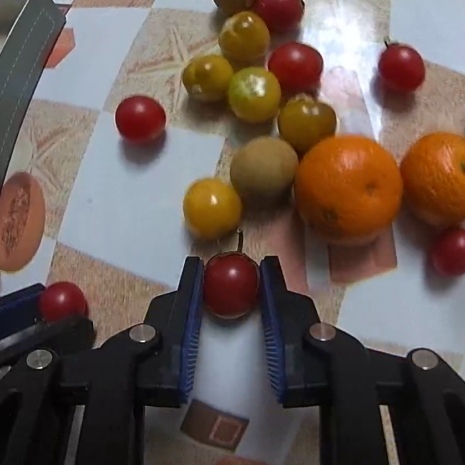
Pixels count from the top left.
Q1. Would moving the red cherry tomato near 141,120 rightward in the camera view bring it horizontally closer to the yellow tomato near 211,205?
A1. Yes.

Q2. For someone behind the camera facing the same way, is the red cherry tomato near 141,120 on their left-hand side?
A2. Yes.

